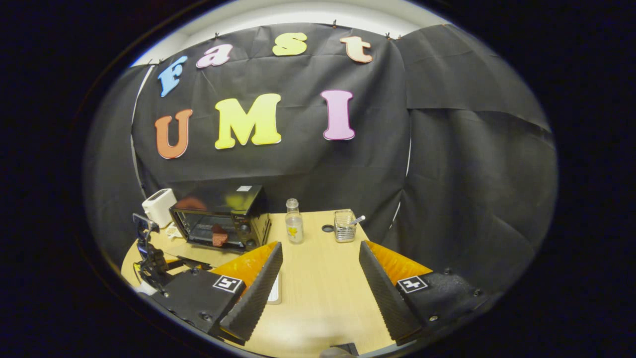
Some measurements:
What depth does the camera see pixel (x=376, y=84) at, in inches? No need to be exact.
27

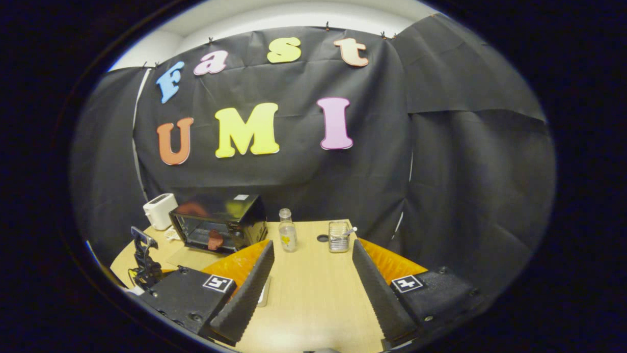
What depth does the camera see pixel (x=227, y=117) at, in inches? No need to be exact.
29

